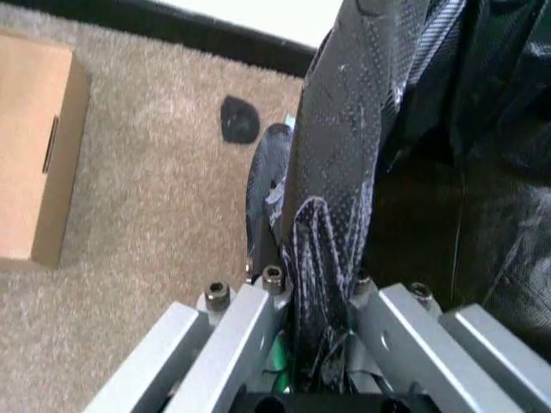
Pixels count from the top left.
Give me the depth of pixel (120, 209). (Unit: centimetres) 35 cm, roughly.
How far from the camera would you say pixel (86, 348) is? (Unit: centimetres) Around 30 cm.
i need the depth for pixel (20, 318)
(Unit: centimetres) 29 cm from the camera.
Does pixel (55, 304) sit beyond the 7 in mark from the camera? yes
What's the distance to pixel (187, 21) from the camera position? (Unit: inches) Somewhere near 15 in.
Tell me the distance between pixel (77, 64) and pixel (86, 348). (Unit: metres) It comes to 0.25 m.
